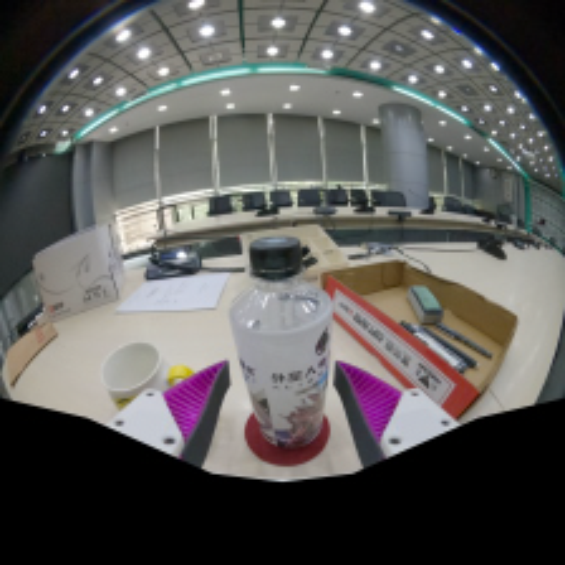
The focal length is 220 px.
> Check whether the camera can see a round red coaster. Write 1 for yes and 0 for no.
1
> Of the open red-edged box at pixel 417,324 and the spot at pixel 235,104, which has the smaller depth?
the open red-edged box at pixel 417,324
> Which of these is closer to the viewer: the small white cup or the spot at pixel 235,230?
the small white cup
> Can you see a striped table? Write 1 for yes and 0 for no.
0
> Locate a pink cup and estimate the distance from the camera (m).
not in view
> Is it the spot at pixel 336,235 or the spot at pixel 314,271 that's farther from the camera?
the spot at pixel 336,235
